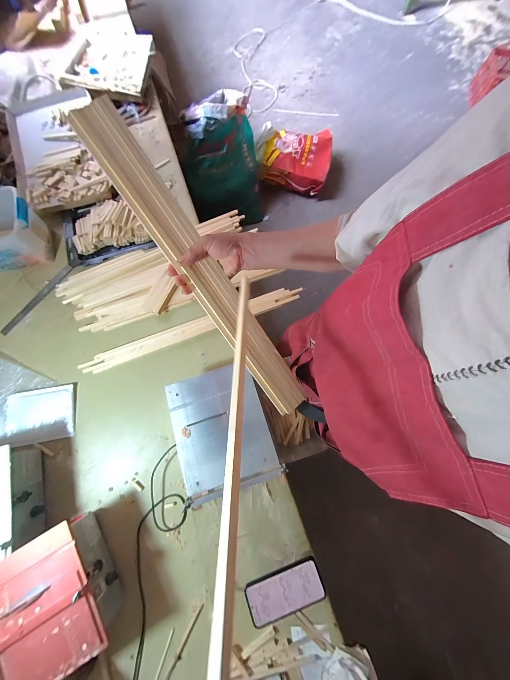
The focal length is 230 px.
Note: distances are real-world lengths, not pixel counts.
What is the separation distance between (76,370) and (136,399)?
8.16 inches

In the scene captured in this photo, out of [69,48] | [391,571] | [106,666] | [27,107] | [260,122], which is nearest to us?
[106,666]

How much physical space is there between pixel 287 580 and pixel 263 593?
5.7 centimetres

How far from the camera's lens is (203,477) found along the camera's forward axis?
56.7 cm

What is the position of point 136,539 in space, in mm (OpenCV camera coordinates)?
(-320, 540, 616)

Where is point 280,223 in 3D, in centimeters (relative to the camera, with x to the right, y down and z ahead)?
(20.5, -95.8, 186.3)

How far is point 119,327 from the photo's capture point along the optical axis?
2.411 feet

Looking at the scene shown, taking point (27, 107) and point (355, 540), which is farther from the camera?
point (355, 540)

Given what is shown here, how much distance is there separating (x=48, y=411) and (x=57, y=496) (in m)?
0.233

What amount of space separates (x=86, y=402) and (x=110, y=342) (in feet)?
0.625

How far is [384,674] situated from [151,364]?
1.503 metres

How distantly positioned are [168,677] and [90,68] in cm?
190.2

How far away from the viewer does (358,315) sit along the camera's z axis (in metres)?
0.250

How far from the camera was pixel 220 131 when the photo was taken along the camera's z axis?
4.061 feet

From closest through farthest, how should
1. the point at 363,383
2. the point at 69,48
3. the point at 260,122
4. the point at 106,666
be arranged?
the point at 363,383, the point at 106,666, the point at 69,48, the point at 260,122

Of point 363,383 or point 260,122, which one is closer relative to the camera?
point 363,383

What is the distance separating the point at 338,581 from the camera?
1146 mm

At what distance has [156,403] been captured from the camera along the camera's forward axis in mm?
706

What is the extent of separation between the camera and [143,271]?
775 millimetres

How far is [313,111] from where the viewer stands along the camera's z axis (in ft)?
6.729

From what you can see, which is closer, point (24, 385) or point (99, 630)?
point (99, 630)

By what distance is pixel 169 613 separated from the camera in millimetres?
578

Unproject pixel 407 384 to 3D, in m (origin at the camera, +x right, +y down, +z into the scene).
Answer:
(0.148, 0.043, 0.221)
